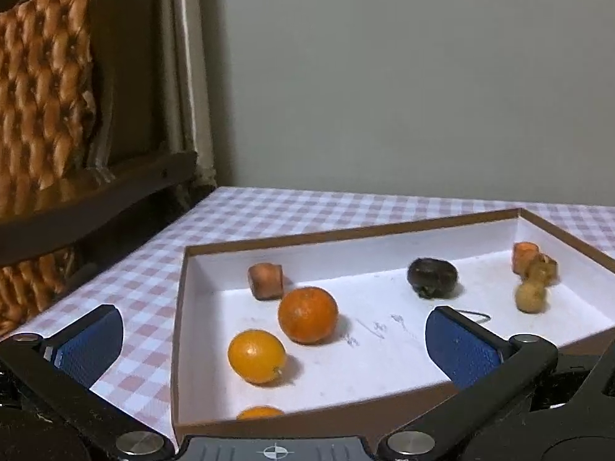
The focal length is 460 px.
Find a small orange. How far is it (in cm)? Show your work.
Pixel: (308, 310)
Opposite edges: (278, 315), (338, 315)
Apparent size = 338 - 278 = 60 px
True size ≈ 4.1 cm
Distance from the camera = focal length * true size / apparent size = 460 * 4.1 / 60 = 31.4 cm
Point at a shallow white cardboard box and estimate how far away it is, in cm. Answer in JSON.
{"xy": [367, 380], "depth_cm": 27.1}
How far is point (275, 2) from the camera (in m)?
0.652
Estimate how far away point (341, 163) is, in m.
0.686
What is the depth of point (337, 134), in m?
0.675
